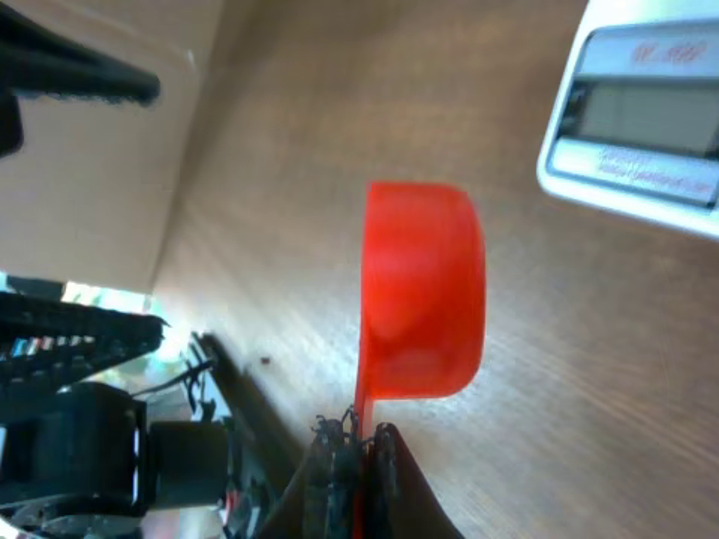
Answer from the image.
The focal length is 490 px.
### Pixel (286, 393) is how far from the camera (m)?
0.384

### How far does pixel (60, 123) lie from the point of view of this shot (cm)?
74.1

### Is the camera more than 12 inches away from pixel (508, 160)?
No.

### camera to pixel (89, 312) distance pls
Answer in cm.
19.1

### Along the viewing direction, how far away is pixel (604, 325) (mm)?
184

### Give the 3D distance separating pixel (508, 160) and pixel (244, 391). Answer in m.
0.324

